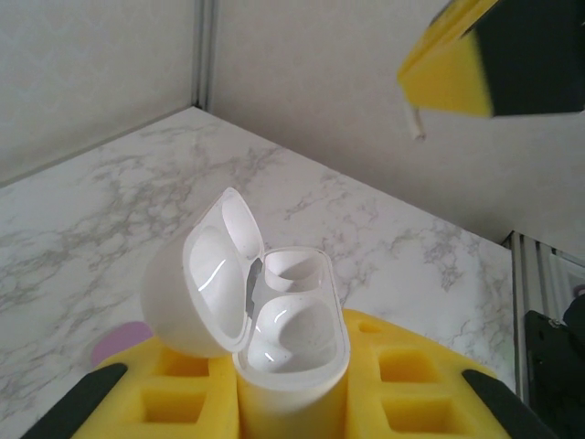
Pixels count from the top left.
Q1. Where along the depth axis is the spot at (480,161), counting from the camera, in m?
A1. 0.657 m.

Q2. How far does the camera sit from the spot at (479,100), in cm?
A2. Looks like 14.4 cm.

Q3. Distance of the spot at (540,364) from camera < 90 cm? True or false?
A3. true

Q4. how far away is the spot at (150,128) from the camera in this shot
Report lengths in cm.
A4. The camera is 69.1 cm from the spot at (150,128).

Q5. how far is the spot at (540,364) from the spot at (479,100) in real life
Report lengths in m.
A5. About 0.442 m.

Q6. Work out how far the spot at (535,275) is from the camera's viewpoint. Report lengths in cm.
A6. It's about 59.9 cm away.

